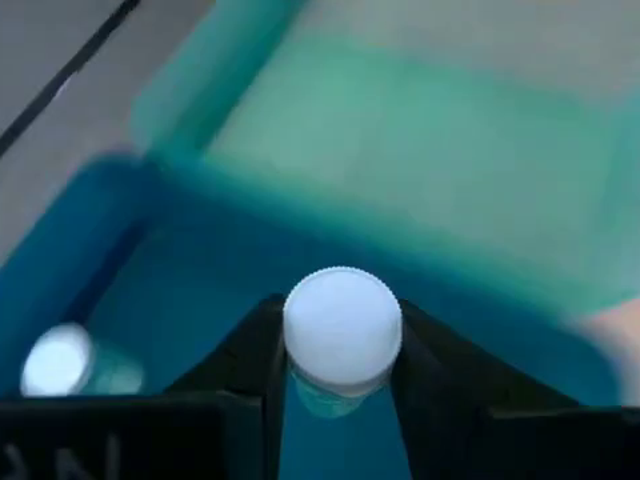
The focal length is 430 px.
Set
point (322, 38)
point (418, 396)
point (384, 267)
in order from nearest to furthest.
point (418, 396) → point (384, 267) → point (322, 38)

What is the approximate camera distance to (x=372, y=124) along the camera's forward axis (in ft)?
0.96

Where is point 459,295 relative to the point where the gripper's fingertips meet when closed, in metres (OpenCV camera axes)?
(0.054, 0.004, 0.080)

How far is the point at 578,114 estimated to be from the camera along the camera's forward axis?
0.29 meters

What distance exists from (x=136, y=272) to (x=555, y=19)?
0.34 meters

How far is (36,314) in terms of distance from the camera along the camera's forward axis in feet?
0.68

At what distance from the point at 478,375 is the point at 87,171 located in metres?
0.21

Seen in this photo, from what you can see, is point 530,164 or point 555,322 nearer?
point 555,322

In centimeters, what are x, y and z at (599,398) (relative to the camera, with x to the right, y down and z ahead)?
(10.5, 5.9, 16.4)

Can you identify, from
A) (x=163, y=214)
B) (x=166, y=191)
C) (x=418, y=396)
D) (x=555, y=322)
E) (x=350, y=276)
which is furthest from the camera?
(x=163, y=214)

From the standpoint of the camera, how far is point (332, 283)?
101mm

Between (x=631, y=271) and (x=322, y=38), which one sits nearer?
(x=631, y=271)

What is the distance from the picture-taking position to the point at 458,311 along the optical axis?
201 mm

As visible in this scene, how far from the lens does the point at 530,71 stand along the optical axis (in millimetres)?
304

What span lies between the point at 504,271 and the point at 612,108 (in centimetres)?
14.5

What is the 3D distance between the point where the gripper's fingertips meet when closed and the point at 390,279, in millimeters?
100

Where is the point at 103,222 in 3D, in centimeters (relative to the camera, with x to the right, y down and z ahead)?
(-11.6, -1.0, 22.7)

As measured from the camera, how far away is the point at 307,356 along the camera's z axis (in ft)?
0.30

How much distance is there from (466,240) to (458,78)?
12.9 centimetres

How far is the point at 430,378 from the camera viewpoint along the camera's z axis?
7.4 cm

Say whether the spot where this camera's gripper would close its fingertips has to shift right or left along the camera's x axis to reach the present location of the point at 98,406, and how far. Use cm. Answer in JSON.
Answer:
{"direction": "left", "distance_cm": 2.5}

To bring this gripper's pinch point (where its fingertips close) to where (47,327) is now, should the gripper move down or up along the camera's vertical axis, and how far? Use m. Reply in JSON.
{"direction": "down", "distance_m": 0.025}

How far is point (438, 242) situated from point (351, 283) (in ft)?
0.53

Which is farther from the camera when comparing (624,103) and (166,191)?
(624,103)

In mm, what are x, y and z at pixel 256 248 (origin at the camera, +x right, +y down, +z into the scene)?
(-36, 5, 243)

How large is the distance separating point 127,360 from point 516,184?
0.809 ft

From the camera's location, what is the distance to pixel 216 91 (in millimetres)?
282
